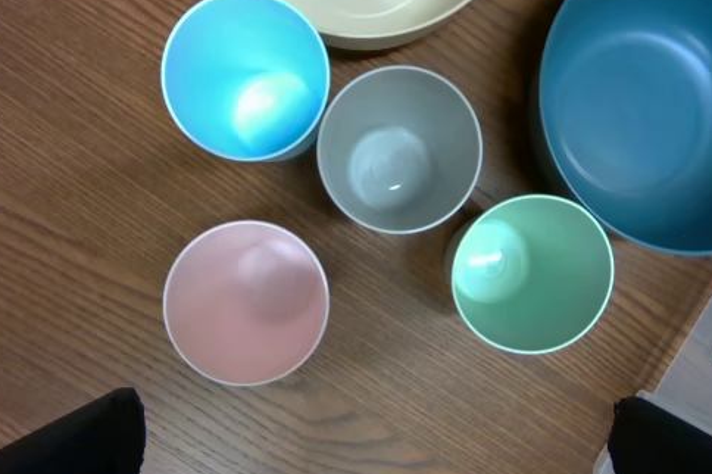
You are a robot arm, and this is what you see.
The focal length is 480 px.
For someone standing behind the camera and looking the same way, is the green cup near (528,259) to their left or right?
Right.
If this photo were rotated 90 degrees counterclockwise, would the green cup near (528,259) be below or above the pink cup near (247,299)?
Above.
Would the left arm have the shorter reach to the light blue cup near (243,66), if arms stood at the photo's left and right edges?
Yes.
